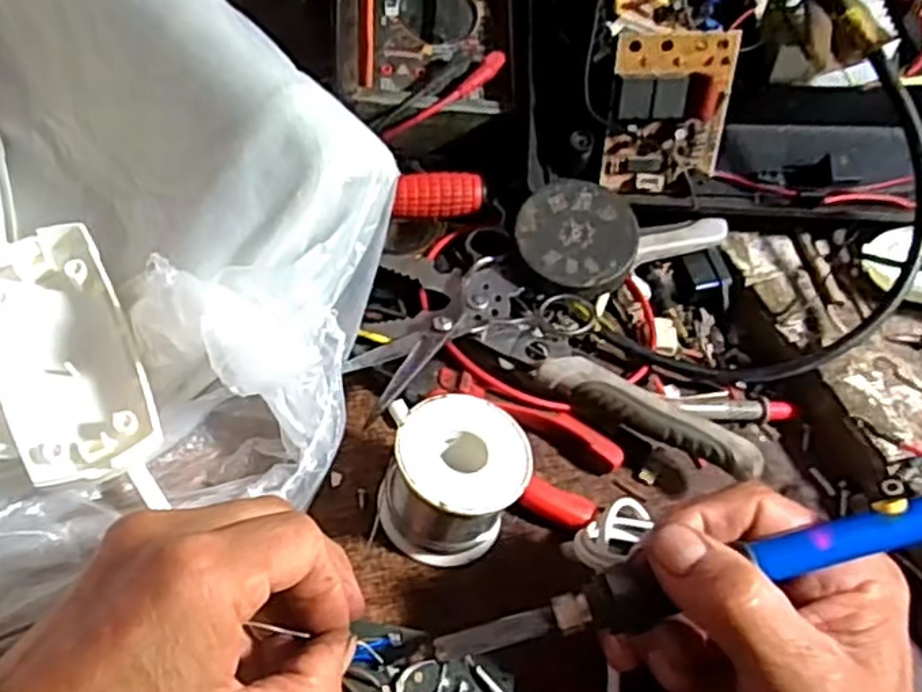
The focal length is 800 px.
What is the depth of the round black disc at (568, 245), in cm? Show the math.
Edges: (513, 238), (639, 238)
Real size ≈ 6.0 cm
Apparent size = 639 - 513 = 126 px
Depth = focal length * real size / apparent size = 800 * 6.0 / 126 = 38.1 cm
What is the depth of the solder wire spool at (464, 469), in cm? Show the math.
Edges: (452, 393), (452, 567)
Real size ≈ 7.0 cm
Apparent size = 567 - 393 = 174 px
Depth = focal length * real size / apparent size = 800 * 7.0 / 174 = 32.2 cm
